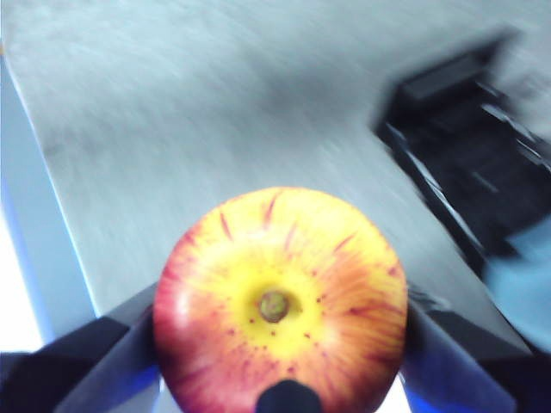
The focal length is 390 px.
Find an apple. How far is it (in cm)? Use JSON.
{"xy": [281, 287], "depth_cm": 9.4}
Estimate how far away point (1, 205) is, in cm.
35.4
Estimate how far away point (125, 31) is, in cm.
41.8
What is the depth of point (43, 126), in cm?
38.0
